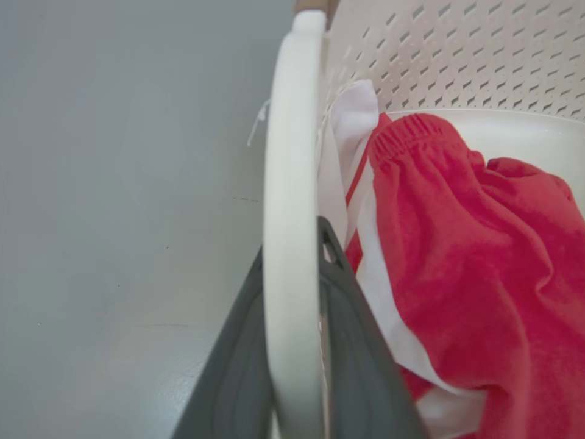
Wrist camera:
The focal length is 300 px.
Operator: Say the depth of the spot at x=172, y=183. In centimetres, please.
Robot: 22 centimetres
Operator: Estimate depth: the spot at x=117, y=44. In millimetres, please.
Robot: 220 millimetres
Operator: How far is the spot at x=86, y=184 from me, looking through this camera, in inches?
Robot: 9 inches
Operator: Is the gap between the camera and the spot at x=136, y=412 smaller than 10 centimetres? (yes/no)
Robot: No
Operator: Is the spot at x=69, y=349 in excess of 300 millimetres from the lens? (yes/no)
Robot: No
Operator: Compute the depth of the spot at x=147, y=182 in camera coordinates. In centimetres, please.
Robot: 22 centimetres
